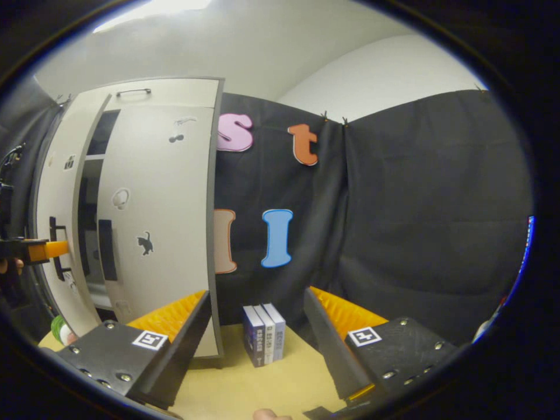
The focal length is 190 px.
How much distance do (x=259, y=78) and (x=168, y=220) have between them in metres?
2.012

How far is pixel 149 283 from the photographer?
35.3 centimetres

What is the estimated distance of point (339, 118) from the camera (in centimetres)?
113.6

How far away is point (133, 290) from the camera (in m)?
0.332

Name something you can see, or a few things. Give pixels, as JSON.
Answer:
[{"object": "wooden tabletop", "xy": [242, 385]}]

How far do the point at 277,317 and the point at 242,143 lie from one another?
2.801 ft

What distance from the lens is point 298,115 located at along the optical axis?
3.187ft

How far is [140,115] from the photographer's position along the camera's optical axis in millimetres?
353

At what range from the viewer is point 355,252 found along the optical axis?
0.883m

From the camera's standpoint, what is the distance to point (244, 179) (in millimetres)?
839

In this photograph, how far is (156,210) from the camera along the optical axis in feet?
1.242

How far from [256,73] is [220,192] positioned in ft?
5.490

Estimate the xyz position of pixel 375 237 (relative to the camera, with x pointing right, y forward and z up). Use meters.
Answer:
(0.463, 0.805, -0.142)

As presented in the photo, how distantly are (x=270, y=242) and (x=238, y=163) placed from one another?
454 mm

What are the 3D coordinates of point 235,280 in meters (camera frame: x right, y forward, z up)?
(-0.201, 0.810, -0.380)

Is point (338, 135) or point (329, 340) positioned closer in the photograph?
point (329, 340)

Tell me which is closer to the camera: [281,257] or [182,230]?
[182,230]

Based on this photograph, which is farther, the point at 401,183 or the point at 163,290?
the point at 401,183
